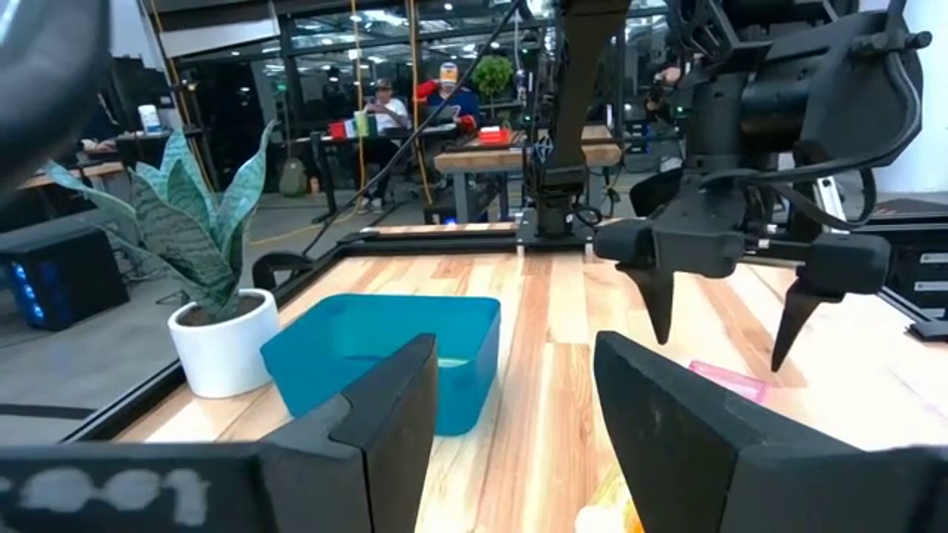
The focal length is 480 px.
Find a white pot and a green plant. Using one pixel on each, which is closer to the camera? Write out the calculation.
White pot: at (218, 347), depth ~ 43.6 cm
Green plant: at (492, 76), depth ~ 340.9 cm
Compare the depths: 43.6 < 340.9
Closer to the camera: white pot
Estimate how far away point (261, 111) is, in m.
4.381
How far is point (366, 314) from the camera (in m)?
0.498
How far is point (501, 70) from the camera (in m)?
3.392
